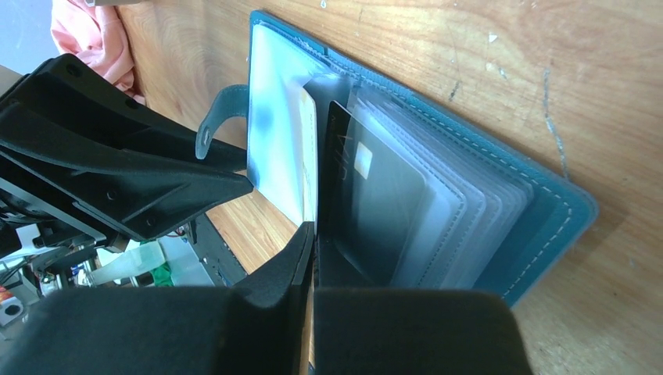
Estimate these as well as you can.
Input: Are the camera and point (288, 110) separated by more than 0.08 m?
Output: Yes.
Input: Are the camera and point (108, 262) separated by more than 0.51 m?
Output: Yes.
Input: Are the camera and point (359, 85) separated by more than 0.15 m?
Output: No.
